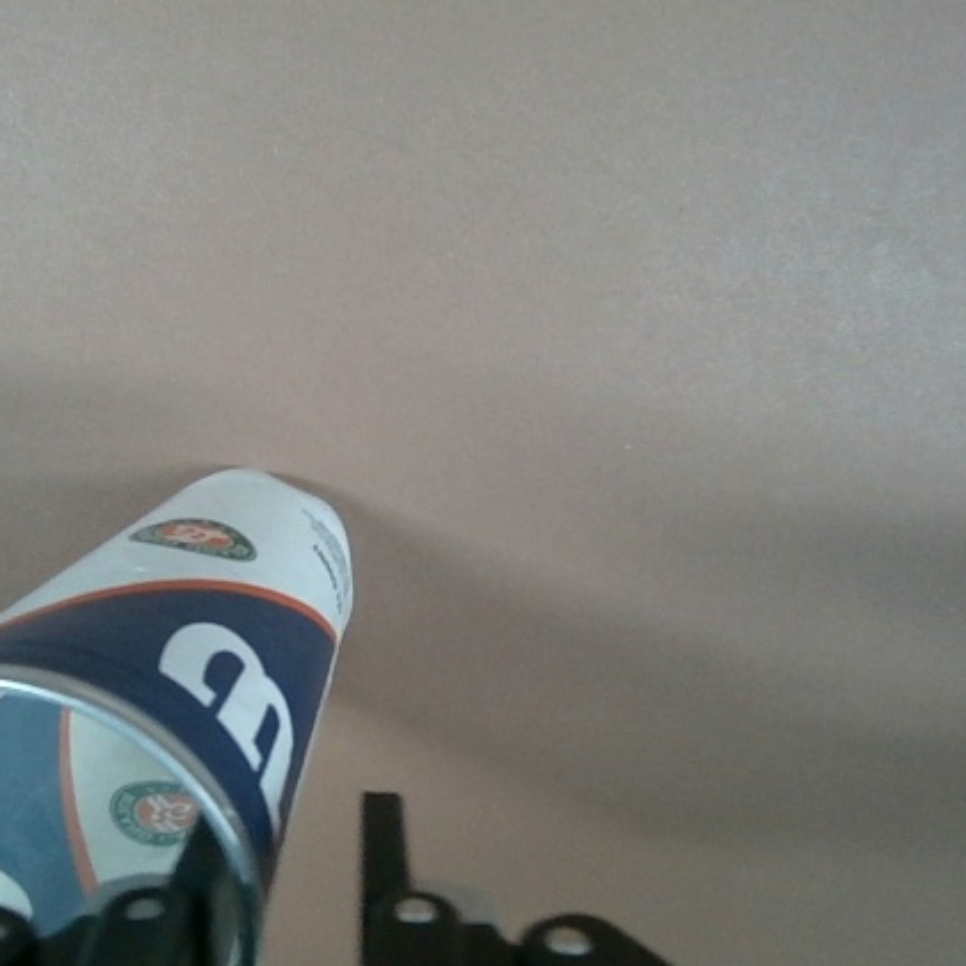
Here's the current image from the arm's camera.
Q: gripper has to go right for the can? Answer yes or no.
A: no
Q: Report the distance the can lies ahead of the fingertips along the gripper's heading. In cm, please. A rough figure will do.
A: 2 cm
